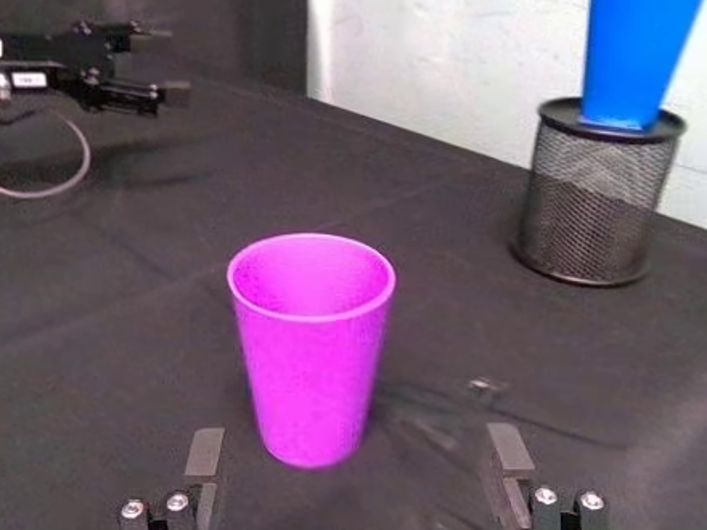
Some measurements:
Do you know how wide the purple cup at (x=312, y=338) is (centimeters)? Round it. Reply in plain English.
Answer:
The width across the purple cup at (x=312, y=338) works out to 5 centimeters.
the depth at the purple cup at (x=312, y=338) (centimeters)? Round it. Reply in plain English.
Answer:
From the lens, the purple cup at (x=312, y=338) is about 22 centimeters away.
